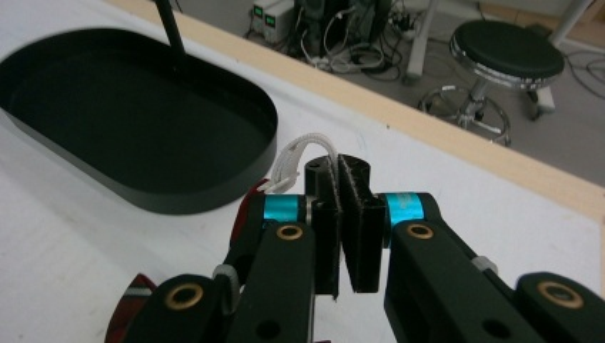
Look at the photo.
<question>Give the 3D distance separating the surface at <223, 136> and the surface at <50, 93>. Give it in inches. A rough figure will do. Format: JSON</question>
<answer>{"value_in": 8}</answer>
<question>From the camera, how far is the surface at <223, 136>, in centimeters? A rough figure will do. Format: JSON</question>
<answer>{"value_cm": 30}</answer>
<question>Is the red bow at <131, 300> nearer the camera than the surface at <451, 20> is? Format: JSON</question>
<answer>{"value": true}</answer>
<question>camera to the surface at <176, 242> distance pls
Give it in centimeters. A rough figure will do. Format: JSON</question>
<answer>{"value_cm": 23}</answer>
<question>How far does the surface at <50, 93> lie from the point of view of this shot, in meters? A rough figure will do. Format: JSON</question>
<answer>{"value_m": 0.32}</answer>
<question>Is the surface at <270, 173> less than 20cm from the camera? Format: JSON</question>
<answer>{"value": false}</answer>
